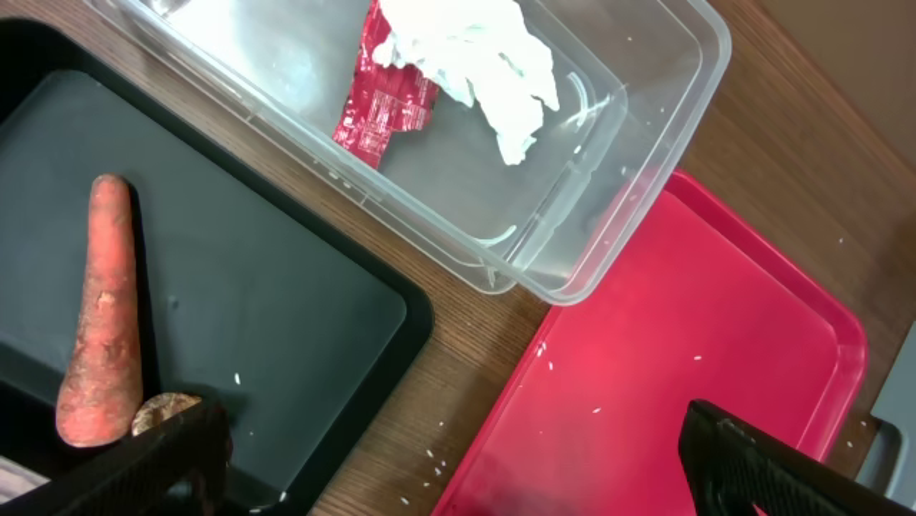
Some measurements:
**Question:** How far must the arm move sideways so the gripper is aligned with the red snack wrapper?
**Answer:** 4.1 cm to the left

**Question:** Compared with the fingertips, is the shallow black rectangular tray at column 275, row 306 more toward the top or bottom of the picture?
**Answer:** top

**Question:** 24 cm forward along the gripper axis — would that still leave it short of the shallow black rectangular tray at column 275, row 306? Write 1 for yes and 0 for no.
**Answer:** 0

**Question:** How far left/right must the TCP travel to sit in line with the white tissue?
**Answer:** 0.2 cm to the right

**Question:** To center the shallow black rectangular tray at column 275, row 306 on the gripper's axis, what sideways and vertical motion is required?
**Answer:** 11.6 cm to the left / 8.3 cm down

